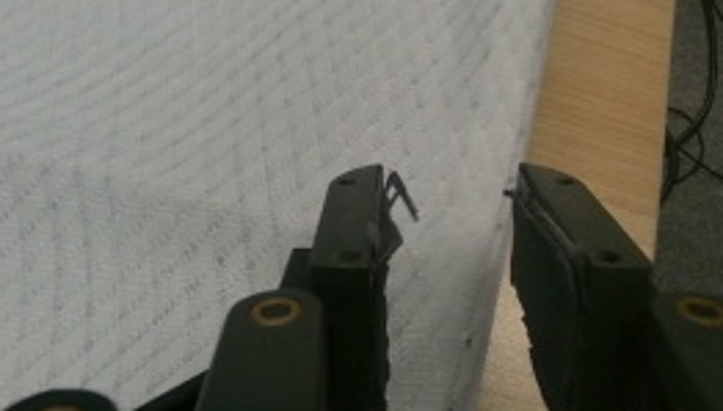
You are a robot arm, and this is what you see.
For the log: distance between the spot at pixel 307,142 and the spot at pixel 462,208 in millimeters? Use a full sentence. The actual distance between the spot at pixel 307,142 and the spot at pixel 462,208 is close to 47mm.
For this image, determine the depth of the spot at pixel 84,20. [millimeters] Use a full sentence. The spot at pixel 84,20 has a depth from the camera of 179mm.
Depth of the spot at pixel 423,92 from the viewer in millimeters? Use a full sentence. Looking through the camera, the spot at pixel 423,92 is about 171mm away.
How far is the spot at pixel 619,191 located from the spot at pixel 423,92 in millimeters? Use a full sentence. A string stretched from the spot at pixel 619,191 to the spot at pixel 423,92 would measure 63mm.
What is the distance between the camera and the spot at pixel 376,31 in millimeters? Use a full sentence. The spot at pixel 376,31 lies at roughly 181mm from the camera.
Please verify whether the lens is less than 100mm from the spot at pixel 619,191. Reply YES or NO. NO.
